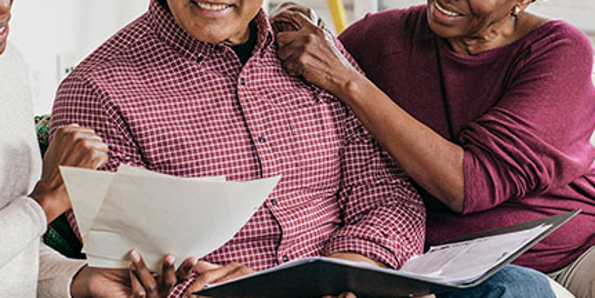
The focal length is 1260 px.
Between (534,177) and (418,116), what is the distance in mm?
239

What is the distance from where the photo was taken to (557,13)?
4.30 meters

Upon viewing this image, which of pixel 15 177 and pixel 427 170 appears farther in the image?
pixel 427 170

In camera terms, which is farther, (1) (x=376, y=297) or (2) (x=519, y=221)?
(2) (x=519, y=221)

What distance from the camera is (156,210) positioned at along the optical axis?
1.64 metres

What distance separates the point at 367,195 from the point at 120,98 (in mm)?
461

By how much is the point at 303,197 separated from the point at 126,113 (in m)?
0.33

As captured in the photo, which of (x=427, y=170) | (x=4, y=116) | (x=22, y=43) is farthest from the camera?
(x=22, y=43)

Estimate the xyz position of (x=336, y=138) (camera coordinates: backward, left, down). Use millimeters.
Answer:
(-2138, -65, -18)

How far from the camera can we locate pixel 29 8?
138 inches

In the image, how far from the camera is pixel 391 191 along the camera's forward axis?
214 cm

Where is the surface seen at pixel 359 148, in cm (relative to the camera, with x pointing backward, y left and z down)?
(-215, -11, 0)

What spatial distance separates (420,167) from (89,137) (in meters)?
0.59

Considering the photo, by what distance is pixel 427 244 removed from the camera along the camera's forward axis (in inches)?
87.3

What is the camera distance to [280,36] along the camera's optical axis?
7.01 ft

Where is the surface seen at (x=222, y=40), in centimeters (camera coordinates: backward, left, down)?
(-205, 12, -18)

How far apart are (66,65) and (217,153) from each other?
5.92 feet

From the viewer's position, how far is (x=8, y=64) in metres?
1.80

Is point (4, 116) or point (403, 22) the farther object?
point (403, 22)

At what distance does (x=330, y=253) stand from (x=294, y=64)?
32 centimetres

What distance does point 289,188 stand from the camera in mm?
2061

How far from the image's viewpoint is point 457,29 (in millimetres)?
2218

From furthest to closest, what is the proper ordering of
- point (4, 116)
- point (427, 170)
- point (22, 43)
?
point (22, 43), point (427, 170), point (4, 116)
